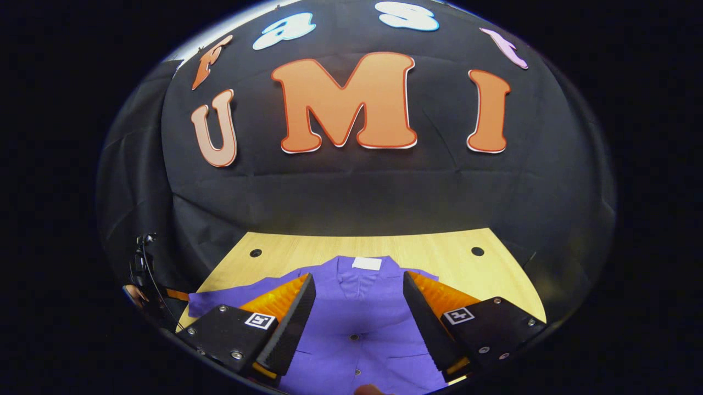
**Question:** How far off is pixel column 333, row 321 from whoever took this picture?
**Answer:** 31.9 cm

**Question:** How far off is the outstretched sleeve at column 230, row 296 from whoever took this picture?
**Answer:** 36.0 cm

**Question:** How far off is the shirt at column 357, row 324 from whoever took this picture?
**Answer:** 31.0 cm

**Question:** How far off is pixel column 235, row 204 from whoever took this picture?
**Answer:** 59.4 cm

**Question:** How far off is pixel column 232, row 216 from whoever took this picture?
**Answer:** 63.5 cm

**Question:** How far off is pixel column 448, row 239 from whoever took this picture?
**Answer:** 60.2 cm

